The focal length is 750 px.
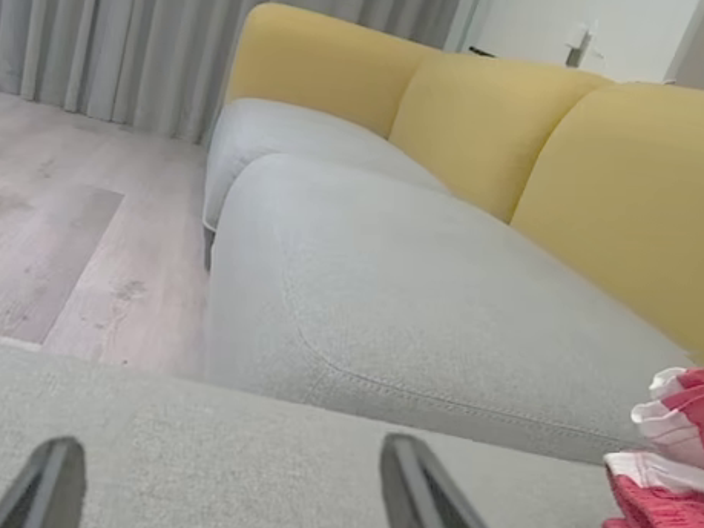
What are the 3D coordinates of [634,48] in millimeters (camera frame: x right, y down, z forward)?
(681, -516, 2092)

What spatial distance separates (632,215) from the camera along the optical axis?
131.5cm

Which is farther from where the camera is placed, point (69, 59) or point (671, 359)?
point (69, 59)

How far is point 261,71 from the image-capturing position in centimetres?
277.4

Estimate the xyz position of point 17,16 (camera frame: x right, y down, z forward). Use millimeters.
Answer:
(-1449, -1081, 3289)

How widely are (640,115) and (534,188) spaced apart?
0.292 meters

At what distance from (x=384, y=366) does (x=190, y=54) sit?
10.162ft

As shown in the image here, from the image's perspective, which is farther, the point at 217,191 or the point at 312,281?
the point at 217,191

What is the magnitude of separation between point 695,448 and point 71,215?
1.805 metres

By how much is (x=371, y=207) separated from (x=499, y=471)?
2.513 ft

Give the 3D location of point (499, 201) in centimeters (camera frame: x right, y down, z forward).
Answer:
(31.7, -12.9, 178.5)

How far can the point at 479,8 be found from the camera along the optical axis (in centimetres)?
334.6

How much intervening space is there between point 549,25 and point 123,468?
256.0cm

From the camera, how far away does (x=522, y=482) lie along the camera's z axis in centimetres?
40.9

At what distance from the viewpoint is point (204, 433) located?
13.71 inches

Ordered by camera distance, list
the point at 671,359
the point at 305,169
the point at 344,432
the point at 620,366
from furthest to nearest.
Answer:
1. the point at 305,169
2. the point at 671,359
3. the point at 620,366
4. the point at 344,432

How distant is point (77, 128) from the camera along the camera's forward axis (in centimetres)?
304.4

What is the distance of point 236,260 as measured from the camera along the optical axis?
41.14 inches

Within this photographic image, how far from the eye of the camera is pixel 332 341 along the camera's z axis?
2.147 feet

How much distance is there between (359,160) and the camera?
182.1 cm

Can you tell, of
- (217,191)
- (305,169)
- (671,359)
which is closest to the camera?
(671,359)

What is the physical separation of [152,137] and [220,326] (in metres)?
2.536

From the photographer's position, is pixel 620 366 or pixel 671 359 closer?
pixel 620 366
